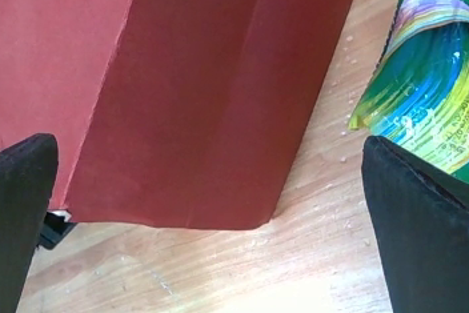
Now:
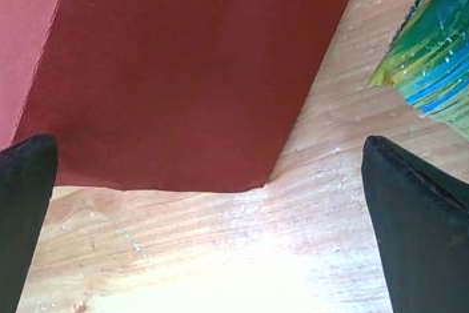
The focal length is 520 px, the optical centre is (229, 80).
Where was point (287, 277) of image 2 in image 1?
[294, 300]
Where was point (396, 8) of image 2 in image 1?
[368, 66]
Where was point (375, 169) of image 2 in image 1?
on the gripper
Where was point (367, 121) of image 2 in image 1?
[351, 160]
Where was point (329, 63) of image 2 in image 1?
[319, 113]
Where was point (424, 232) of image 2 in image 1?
on the gripper
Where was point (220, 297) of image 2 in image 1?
out of view
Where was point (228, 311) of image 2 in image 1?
out of view
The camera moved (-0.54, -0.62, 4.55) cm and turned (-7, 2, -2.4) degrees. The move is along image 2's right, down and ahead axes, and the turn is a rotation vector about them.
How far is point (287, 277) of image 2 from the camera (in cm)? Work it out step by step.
Same point in image 1: (294, 300)
Lens distortion: small
Without the rotation = (294, 300) rotated by (7, -2, 2.4) degrees = (266, 230)
Parallax in y = 230 - 277 = -47 px
Pixels from centre = 230 - 80 = 150 px
Depth = (focal length * move down - pixels from centre * move ahead) / parallax = (520 * (-0.62) - 150 * 4.55) / (-47) = (-322.4 - 682.5) / (-47) = -1004.9 / (-47) = 21.4 cm
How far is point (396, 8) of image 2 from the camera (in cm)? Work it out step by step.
Same point in image 1: (368, 66)
Lens distortion: small
Without the rotation = (368, 66) rotated by (7, -2, 2.4) degrees = (352, 8)
Parallax in x = 352 - 396 = -44 px
Pixels from centre = 352 - 229 = 123 px
Depth = (focal length * move right - pixels from centre * move ahead) / parallax = (520 * (-0.54) - 123 * 4.55) / (-44) = (-280.8 - 559.65) / (-44) = -840.45 / (-44) = 19.1 cm
